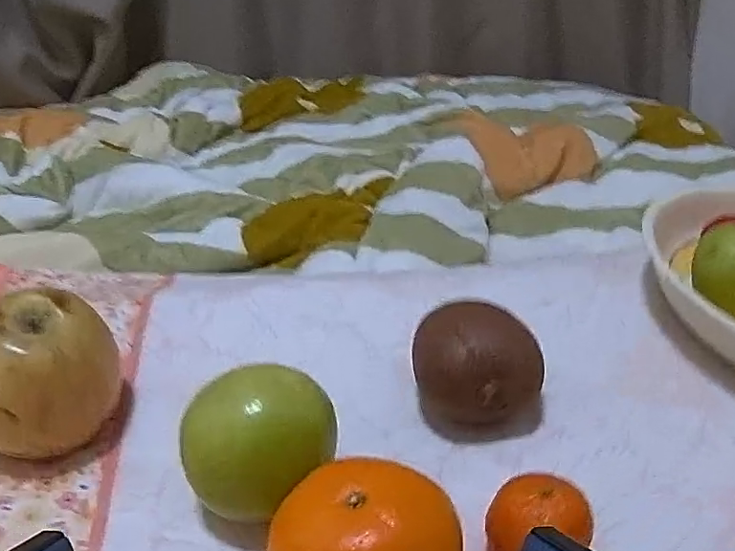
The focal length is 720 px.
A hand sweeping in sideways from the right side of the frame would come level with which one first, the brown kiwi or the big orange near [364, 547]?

The brown kiwi.

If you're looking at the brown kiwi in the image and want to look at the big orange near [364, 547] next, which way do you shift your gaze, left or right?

Left.

